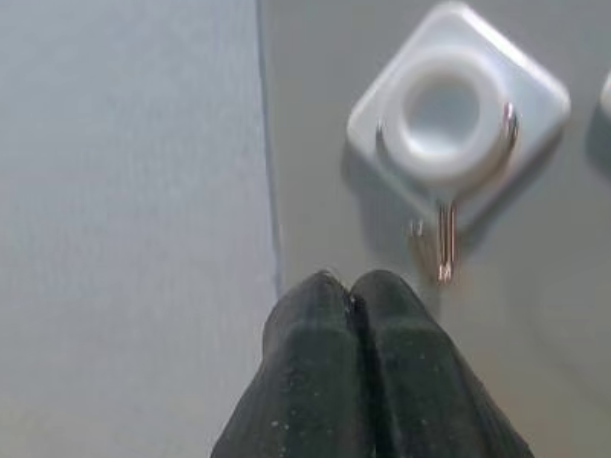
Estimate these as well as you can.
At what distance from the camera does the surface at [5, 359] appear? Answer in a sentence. The camera sees the surface at [5, 359] at a depth of 0.255 meters.
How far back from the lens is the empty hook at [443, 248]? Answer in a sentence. From the lens, the empty hook at [443, 248] is about 0.150 meters away.
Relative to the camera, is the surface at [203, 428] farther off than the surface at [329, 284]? Yes.
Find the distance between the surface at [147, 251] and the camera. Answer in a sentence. The range from the camera to the surface at [147, 251] is 0.209 meters.
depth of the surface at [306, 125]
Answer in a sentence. From the viewpoint of this photo, the surface at [306, 125] is 0.173 meters away.
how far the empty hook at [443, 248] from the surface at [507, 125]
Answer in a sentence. The distance separating the empty hook at [443, 248] and the surface at [507, 125] is roughly 0.033 meters.
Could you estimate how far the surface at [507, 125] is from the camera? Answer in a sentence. Judging by eye, the surface at [507, 125] is 0.133 meters from the camera.
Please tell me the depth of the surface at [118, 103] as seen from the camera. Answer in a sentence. Measured from the camera, the surface at [118, 103] is 0.214 meters away.
